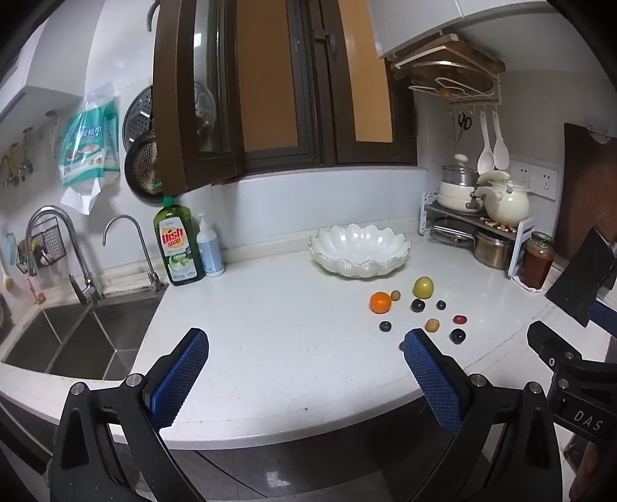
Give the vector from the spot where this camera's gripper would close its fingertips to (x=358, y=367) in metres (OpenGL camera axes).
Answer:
(0.083, -0.131, -0.210)

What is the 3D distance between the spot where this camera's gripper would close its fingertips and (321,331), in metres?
0.31

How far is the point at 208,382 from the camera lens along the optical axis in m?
0.32

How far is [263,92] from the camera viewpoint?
2.245 feet

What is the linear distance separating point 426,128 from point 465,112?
188 millimetres

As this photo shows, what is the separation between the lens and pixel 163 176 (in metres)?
0.37

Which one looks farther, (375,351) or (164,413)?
(375,351)

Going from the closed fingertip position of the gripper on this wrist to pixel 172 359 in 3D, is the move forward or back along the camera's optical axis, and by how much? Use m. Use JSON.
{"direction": "back", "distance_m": 0.052}

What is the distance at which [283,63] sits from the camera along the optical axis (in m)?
0.65

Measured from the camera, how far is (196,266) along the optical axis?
0.62m

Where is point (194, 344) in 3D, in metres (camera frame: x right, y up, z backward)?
(-0.049, -0.037, -0.093)

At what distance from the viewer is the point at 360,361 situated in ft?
1.15

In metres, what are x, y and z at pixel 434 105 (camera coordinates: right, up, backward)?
(0.492, 0.594, -0.659)

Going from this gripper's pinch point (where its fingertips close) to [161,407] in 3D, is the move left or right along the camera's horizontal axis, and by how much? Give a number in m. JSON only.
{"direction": "left", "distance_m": 0.050}

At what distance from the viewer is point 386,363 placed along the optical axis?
33.9cm

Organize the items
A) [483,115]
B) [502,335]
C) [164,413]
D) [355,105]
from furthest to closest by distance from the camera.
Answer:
1. [355,105]
2. [483,115]
3. [502,335]
4. [164,413]

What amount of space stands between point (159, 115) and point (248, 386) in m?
0.50

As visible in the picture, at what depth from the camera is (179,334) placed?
0.43 metres

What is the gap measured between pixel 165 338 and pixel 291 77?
91.0cm

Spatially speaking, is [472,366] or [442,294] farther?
[442,294]

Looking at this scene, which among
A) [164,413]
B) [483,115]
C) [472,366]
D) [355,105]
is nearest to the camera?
[164,413]

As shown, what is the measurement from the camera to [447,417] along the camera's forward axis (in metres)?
0.06

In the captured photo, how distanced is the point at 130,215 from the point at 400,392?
841 millimetres

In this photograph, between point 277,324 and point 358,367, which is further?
point 277,324

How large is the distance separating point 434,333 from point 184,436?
44.6cm

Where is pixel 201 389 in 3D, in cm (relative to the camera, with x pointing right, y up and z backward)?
(-16.3, -20.1, -30.9)

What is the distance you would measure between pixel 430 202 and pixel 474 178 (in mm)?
202
